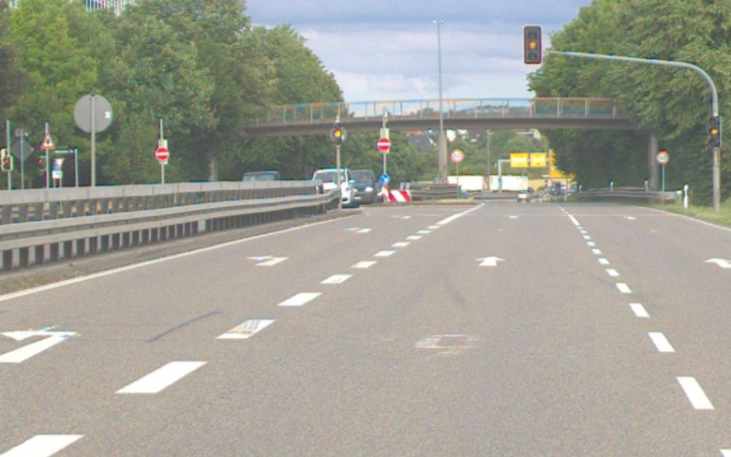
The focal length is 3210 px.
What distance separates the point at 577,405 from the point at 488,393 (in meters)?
0.96

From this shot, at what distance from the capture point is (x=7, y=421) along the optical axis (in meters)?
18.9

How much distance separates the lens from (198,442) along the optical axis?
17440 millimetres

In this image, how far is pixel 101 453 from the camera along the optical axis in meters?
16.8

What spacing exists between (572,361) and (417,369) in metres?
1.58

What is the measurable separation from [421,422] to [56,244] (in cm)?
2498

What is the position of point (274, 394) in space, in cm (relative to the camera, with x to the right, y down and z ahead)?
(-59, 106, 2059)

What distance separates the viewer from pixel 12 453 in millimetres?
16820

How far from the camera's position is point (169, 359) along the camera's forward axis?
24.7 meters

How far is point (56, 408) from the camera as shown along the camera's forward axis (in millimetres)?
19595

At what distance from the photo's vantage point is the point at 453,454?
54.6ft

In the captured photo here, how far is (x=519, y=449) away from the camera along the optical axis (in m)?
17.0

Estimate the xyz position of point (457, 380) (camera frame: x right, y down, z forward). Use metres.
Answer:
(0.64, 1.04, 22.15)

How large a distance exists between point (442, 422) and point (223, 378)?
4.11 m

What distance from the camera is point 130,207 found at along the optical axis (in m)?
51.1

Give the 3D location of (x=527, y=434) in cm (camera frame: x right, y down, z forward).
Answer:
(90, 114, 1787)
